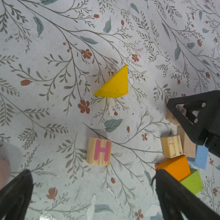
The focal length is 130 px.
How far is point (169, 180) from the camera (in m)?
0.078
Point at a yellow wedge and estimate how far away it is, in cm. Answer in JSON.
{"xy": [113, 84], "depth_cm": 17.2}
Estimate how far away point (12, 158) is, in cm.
14.4
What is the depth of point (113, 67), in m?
0.211
